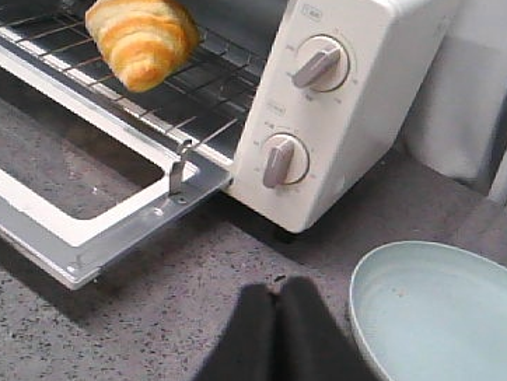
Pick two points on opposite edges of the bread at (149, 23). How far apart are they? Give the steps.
Actual span ≈ 7.1 cm
Opposite edges: (105, 59), (177, 2)
Apparent span = sqrt((177 - 105)^2 + (59 - 2)^2) = 92 px
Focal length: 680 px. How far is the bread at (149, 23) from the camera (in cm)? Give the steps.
Distance from the camera = focal length * actual span / apparent span = 680 * 7.1 / 92 = 52.5 cm
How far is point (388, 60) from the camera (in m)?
0.447
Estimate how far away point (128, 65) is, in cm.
48.2
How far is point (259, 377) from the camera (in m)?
0.083
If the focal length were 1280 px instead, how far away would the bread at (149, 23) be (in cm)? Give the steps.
Distance from the camera = focal length * actual span / apparent span = 1280 * 7.1 / 92 = 98.8 cm
